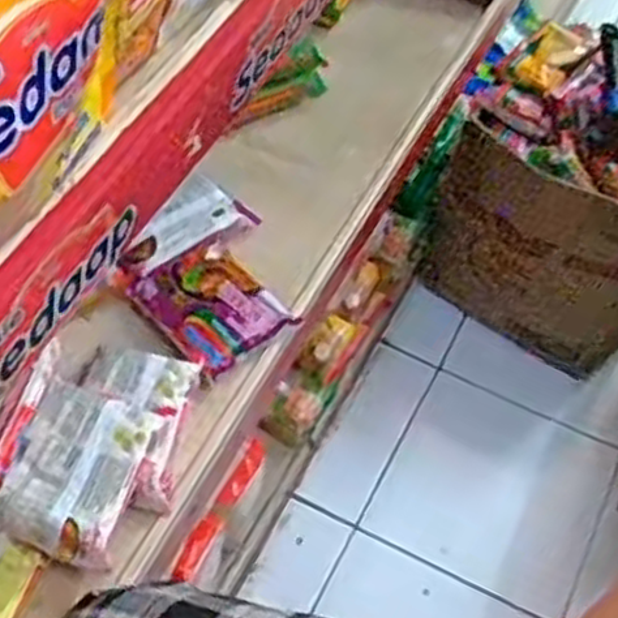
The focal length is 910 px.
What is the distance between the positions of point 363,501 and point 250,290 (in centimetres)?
55.3

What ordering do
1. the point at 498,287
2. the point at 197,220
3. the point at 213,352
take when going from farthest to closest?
the point at 498,287 > the point at 197,220 > the point at 213,352

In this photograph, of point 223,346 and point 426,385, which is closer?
point 223,346

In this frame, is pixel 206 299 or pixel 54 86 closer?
pixel 54 86

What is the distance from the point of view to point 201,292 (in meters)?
0.821

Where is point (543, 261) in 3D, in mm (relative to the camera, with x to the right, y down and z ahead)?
(338, -67, 1322)

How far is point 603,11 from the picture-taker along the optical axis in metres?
2.130

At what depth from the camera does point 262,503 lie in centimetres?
115.2

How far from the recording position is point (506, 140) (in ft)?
4.036

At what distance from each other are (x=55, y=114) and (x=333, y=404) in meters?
0.978

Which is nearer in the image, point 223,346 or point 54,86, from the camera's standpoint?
point 54,86

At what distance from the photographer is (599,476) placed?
135.8cm

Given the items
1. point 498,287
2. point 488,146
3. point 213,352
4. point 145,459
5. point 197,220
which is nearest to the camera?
point 145,459

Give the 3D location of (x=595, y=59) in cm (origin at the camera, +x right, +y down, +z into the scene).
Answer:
(37.7, -32.7, 122.6)

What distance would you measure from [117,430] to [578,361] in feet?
3.130

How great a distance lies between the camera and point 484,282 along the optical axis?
4.578ft

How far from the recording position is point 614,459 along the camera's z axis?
1.353 m

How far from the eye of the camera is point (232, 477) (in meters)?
1.036

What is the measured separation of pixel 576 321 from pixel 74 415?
915mm

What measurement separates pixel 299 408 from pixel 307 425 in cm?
2.7

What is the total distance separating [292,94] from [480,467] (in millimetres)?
667

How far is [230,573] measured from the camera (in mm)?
1117

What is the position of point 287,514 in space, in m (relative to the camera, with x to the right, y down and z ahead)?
(-0.030, 0.284, 1.234)
